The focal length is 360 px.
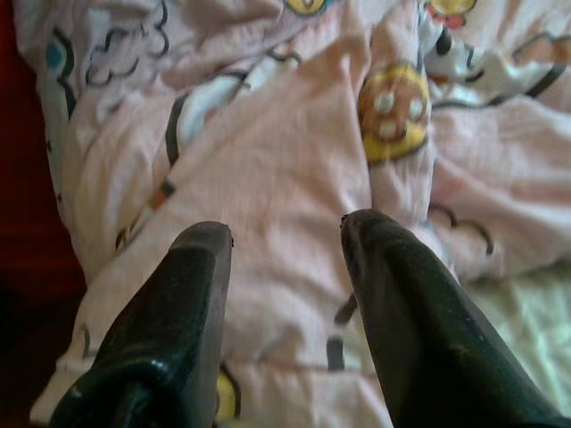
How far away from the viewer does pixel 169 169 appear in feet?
1.008

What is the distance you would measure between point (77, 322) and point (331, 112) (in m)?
0.238

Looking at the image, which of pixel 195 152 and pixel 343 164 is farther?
pixel 195 152

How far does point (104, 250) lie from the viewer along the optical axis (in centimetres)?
31.9

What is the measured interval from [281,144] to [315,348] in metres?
0.139

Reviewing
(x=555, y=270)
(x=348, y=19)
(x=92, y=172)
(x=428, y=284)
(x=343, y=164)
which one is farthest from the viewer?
(x=348, y=19)

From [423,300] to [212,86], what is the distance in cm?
33.9

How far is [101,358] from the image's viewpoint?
0.057 metres

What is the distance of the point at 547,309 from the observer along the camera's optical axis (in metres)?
0.258

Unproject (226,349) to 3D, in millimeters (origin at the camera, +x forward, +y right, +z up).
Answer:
(228, -35, -90)

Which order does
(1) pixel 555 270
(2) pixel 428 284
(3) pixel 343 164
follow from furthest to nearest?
(1) pixel 555 270
(3) pixel 343 164
(2) pixel 428 284

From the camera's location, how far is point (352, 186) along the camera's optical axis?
0.225 m

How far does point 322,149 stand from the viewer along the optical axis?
0.236m

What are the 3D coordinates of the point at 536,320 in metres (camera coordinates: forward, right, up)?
(0.254, 0.185, -0.080)

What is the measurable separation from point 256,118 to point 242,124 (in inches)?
0.51

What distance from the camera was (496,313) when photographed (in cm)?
25.6

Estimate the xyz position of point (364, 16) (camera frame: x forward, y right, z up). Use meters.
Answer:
(0.411, 0.097, 0.227)

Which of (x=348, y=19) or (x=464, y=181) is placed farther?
(x=348, y=19)

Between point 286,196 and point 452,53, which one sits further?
point 452,53

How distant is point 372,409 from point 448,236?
0.127 m

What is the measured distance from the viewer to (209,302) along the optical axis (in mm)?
64

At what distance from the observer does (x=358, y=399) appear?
8.59 inches

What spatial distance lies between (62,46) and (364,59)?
1.085 feet
